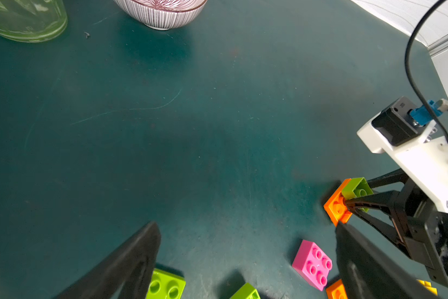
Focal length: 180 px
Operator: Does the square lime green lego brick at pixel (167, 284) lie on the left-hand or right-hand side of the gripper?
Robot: left
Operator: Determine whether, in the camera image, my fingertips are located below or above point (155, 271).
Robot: Above.
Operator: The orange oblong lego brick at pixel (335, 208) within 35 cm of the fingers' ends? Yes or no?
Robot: Yes.
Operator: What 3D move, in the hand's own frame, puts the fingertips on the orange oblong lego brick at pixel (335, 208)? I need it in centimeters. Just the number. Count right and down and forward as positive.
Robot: [11.5, 10.5, 11.0]
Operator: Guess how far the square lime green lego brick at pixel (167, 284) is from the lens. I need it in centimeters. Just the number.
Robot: 15.0
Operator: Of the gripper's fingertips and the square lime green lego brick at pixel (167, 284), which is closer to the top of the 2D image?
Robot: The gripper's fingertips.
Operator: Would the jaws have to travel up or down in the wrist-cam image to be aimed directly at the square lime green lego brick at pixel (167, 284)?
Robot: down
